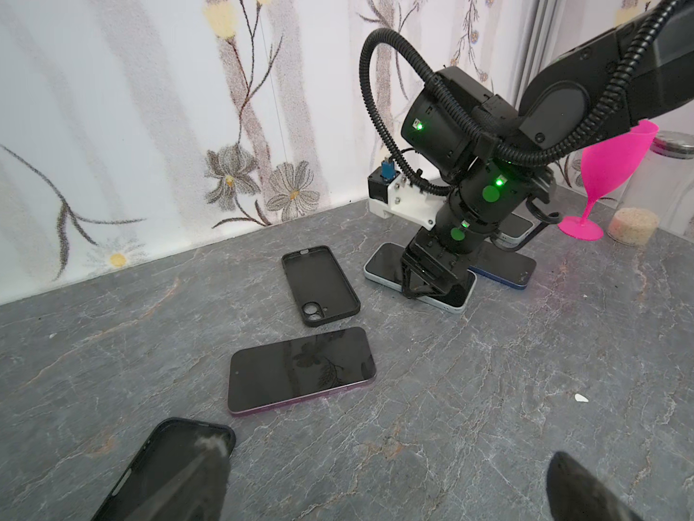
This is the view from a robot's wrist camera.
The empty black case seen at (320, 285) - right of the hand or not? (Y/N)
N
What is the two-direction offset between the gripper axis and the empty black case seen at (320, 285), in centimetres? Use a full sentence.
The sideways and vertical offset from the gripper's axis to the empty black case seen at (320, 285) is 8.7 cm to the left and 11.5 cm down.
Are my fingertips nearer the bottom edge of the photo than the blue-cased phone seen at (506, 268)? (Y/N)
Y.
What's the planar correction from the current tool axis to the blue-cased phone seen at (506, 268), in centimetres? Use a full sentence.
To line the gripper up with the blue-cased phone seen at (506, 268) in its own frame, it should move 17.9 cm to the right and 10.7 cm down.
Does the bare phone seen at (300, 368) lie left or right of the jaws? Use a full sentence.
In the photo, the bare phone seen at (300, 368) is found to the left of the gripper.
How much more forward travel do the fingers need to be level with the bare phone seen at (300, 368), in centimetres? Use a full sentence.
The remaining forward travel before the fingers are even with the bare phone seen at (300, 368) is 20.0 cm.
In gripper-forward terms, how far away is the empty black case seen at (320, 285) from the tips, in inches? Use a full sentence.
To be level with the empty black case seen at (320, 285), the gripper must still advance 13.0 in.
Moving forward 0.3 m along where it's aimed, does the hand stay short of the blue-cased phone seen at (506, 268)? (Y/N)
Y
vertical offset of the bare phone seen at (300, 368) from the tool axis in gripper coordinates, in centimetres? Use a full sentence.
In the gripper's own frame, the vertical correction needed to align with the bare phone seen at (300, 368) is 14.0 cm down.
